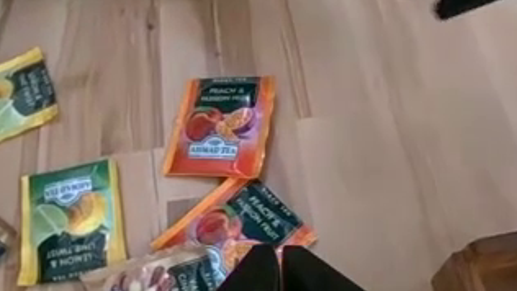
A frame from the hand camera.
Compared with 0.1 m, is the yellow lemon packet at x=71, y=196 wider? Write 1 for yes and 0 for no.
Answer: 0
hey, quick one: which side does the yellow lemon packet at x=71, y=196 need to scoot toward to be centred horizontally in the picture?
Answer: right
